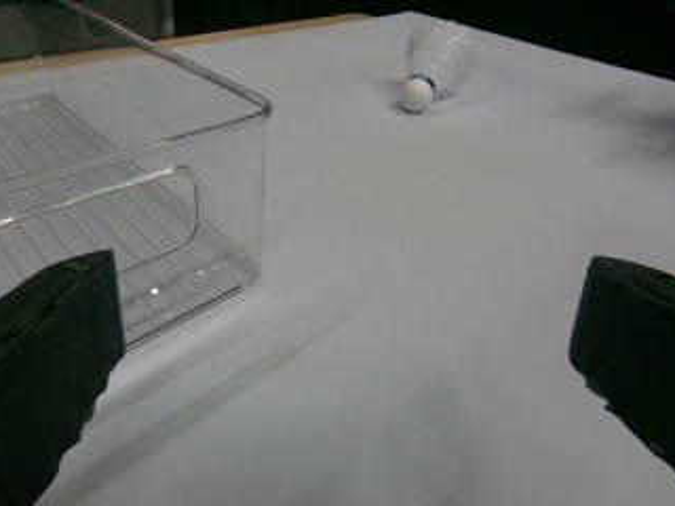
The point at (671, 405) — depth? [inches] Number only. 2.8
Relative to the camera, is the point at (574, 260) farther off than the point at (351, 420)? Yes.
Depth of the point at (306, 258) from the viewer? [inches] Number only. 8.6
